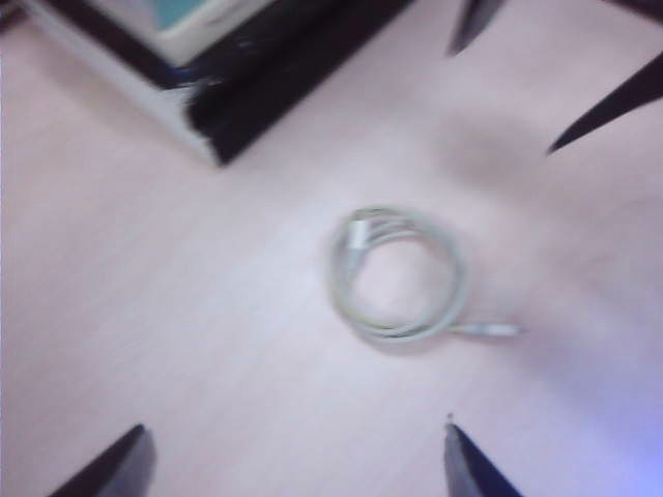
Relative to the jaws, the side-to-side position of the coil at (399,273) is 41 mm right.
The forward distance from the fingertips along the tool axis to the coil at (399,273) is 163 mm.
